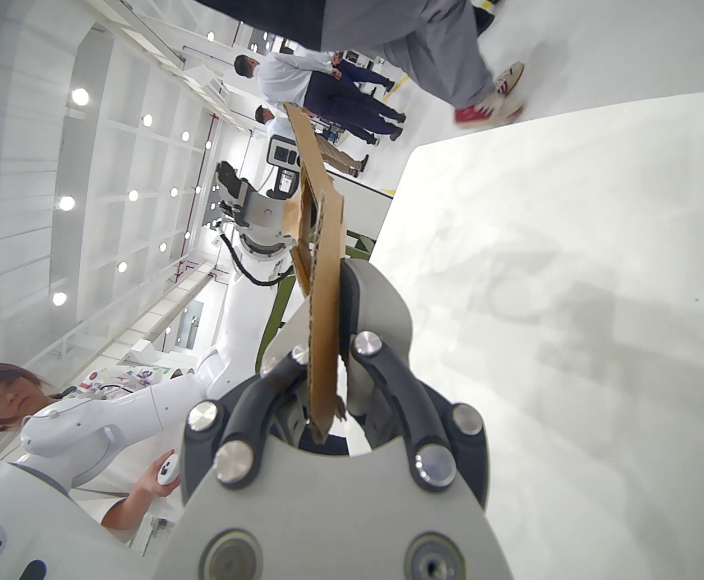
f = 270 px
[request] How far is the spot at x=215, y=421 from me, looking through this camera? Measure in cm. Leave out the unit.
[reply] 6.8
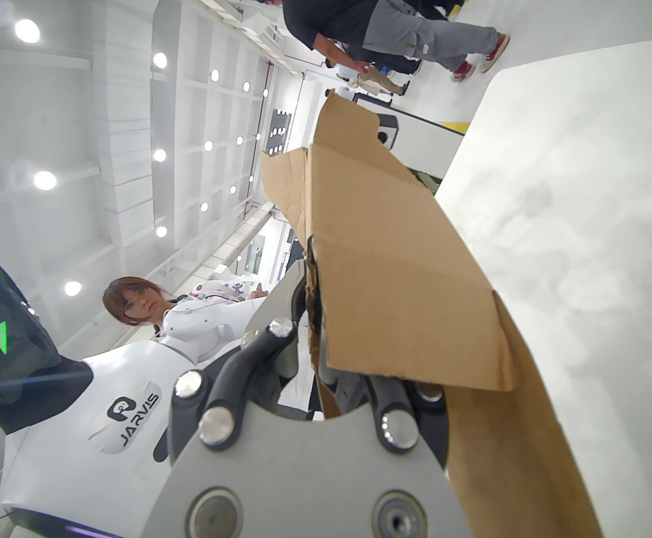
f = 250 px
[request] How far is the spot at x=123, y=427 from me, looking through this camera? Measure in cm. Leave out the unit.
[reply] 29.4
